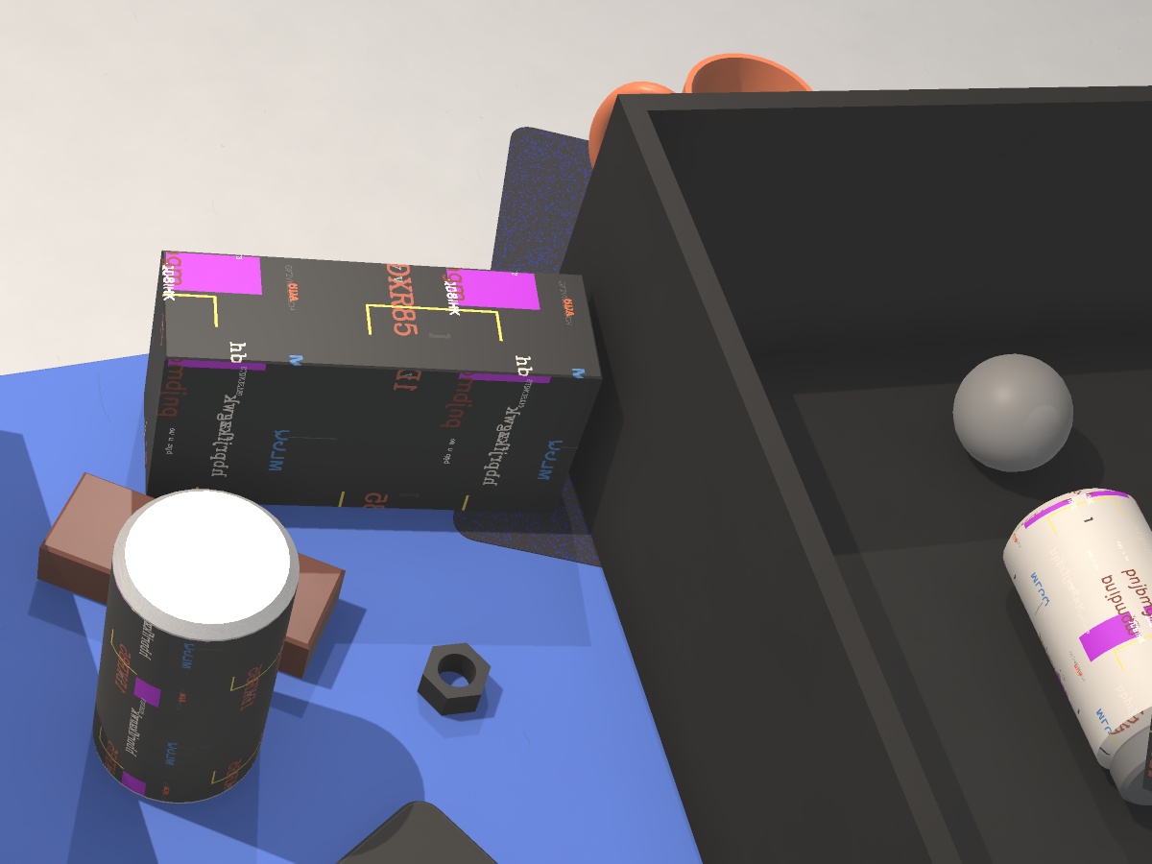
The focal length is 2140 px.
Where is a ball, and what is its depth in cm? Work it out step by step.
Location: (1013, 413)
Endpoints: (953, 413), (1072, 413)
Apparent size = 1072 - 953 = 119 px
Actual size: about 5.5 cm
Depth = focal length * actual size / apparent size = 2140 * 5.5 / 119 = 98.9 cm
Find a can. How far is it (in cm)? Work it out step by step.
Location: (192, 643)
Endpoints: (104, 635), (280, 657)
Apparent size = sqrt((280 - 104)^2 + (657 - 635)^2) = 177 px
Actual size: about 6.4 cm
Depth = focal length * actual size / apparent size = 2140 * 6.4 / 177 = 77.4 cm
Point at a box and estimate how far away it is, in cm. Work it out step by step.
Location: (367, 383)
Endpoints: (147, 373), (594, 400)
Apparent size = sqrt((594 - 147)^2 + (400 - 373)^2) = 448 px
Actual size: about 18.8 cm
Depth = focal length * actual size / apparent size = 2140 * 18.8 / 448 = 89.8 cm
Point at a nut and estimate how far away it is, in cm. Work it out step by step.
Location: (460, 664)
Endpoints: (441, 714), (465, 643)
Apparent size = sqrt((465 - 441)^2 + (714 - 643)^2) = 75 px
Actual size: about 3.2 cm
Depth = focal length * actual size / apparent size = 2140 * 3.2 / 75 = 91.3 cm
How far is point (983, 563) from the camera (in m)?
1.003
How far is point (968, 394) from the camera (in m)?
1.018
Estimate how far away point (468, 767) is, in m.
0.872
